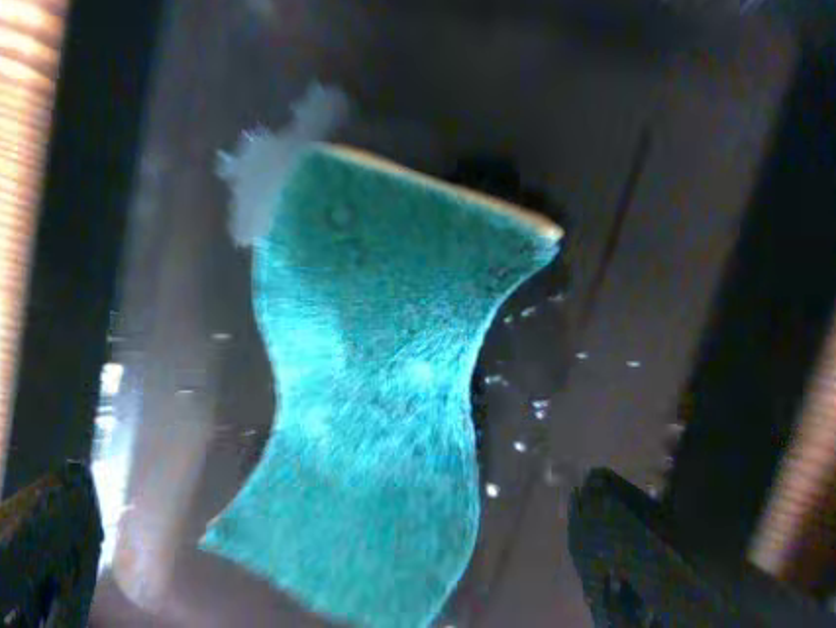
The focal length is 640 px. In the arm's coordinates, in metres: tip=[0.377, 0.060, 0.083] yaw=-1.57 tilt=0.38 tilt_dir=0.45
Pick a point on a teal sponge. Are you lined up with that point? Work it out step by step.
Teal sponge: pixel (371, 373)
Spot straight below the gripper: (376, 383)
Error right in the image ~ -0.001 m
Error up in the image ~ 0.003 m
Image right, in the arm's axes = (cos(yaw), sin(yaw)) = (cos(-1.57), sin(-1.57)) = (0.001, -1.000)
Image up, in the arm's axes = (-sin(yaw), cos(yaw)) = (1.000, 0.001)
Move = error right * image right + error up * image up = -0.001 * (0.001, -1.000) + 0.003 * (1.000, 0.001) = (0.003, 0.001) m
Target = tip + move = (0.377, 0.060) + (0.003, 0.001) = (0.380, 0.061) m
Length of the move = sqrt(0.003**2 + 0.001**2) = 0.003 m
Lined up (within 0.02 m)? 0.003 < 0.02, so yes
